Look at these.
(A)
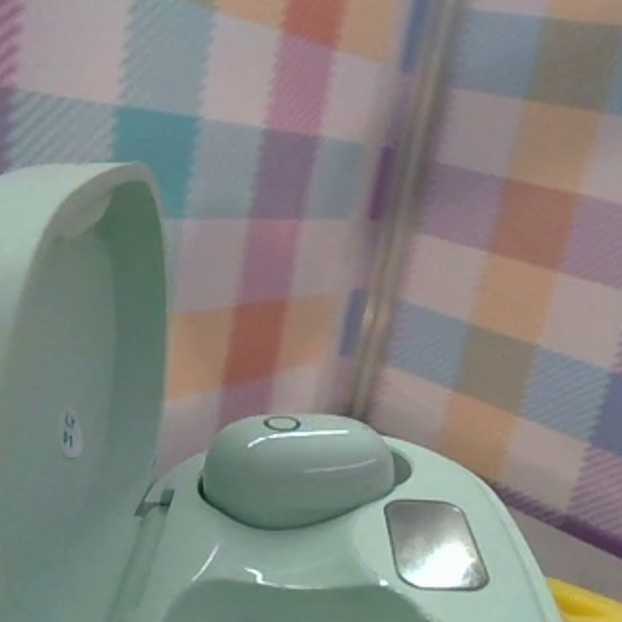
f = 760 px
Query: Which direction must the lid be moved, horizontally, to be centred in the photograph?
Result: Right.
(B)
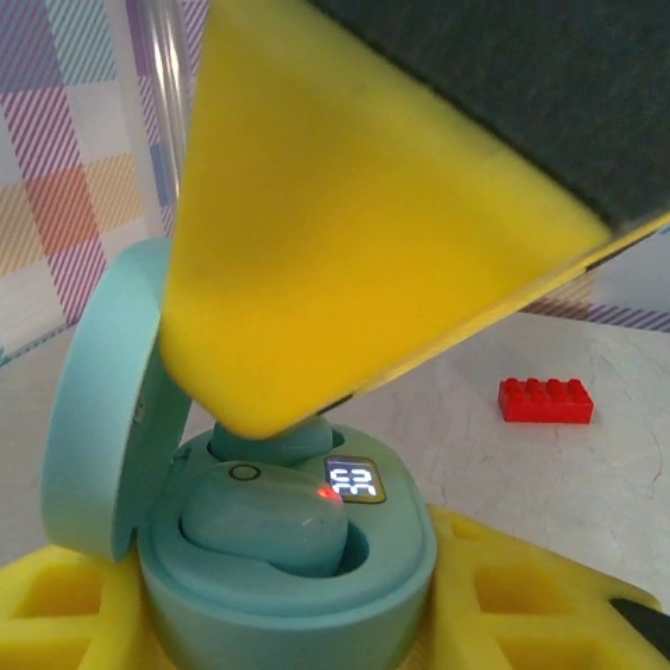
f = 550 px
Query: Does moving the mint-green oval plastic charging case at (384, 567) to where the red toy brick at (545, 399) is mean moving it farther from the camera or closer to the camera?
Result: Farther.
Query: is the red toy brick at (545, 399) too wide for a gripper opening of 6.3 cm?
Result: No.
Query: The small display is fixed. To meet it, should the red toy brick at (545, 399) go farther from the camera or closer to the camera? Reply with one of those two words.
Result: Closer.
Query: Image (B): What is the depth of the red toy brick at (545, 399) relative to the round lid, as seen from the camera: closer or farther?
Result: Farther.
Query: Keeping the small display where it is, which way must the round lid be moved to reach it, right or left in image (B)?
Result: Right.
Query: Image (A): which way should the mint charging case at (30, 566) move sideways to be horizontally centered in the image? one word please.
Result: Right.
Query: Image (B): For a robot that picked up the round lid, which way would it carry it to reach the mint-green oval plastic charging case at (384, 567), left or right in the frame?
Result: Right.
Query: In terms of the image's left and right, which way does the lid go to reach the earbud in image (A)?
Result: Right.
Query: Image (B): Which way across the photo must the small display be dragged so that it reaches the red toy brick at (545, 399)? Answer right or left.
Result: Right.
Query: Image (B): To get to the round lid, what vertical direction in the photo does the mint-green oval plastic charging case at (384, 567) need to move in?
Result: Up.
